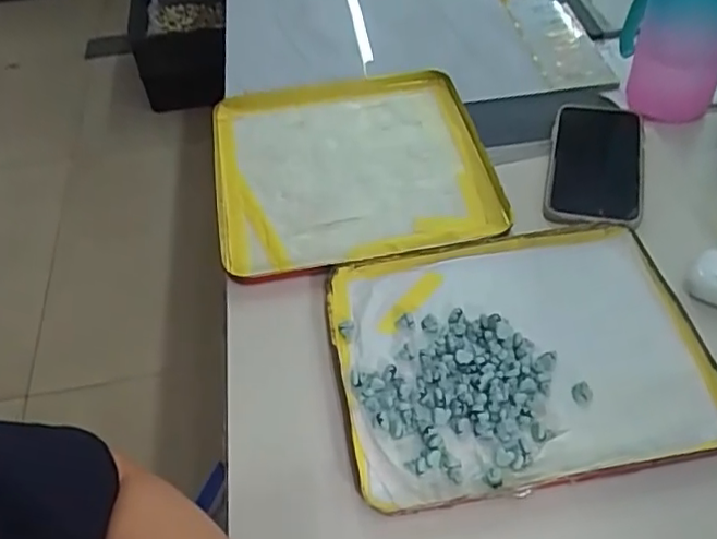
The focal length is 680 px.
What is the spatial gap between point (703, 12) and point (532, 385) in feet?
1.322

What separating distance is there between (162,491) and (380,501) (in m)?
0.128

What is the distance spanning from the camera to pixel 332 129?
67.7 cm

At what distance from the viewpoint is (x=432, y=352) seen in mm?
478

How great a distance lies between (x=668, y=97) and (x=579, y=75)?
4.37 inches

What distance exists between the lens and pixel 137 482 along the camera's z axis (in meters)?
0.388

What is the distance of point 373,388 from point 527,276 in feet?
0.519

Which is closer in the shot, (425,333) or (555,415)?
(555,415)

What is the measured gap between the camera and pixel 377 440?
439 millimetres

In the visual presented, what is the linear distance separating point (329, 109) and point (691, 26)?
0.349 m

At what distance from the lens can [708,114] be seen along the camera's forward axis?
672 millimetres

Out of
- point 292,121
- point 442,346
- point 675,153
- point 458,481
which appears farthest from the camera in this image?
point 292,121

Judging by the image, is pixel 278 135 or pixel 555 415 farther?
pixel 278 135

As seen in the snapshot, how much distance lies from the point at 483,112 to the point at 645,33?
0.545 ft

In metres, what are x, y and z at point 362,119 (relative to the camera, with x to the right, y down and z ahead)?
(0.004, -0.151, 0.682)

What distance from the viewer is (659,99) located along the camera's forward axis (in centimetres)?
66.9

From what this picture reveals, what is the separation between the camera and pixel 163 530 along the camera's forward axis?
36.3 centimetres

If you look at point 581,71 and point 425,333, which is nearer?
point 425,333

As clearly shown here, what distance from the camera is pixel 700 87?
65.7 cm

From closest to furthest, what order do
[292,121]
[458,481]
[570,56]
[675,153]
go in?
[458,481] < [675,153] < [292,121] < [570,56]

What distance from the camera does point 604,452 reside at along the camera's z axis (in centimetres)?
42.1

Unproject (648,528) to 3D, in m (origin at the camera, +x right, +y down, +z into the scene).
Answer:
(0.168, 0.149, 0.389)

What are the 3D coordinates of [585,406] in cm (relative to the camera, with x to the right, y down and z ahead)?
(15.2, 9.1, 45.1)
